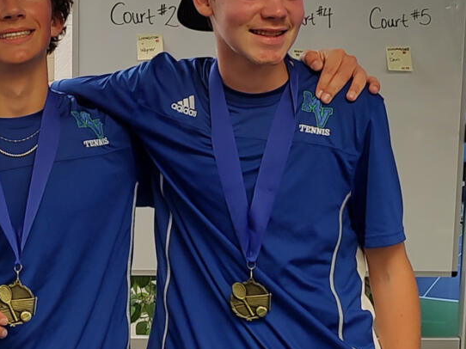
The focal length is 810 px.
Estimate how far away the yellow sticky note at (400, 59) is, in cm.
261.5
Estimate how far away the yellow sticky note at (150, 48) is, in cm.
266.8
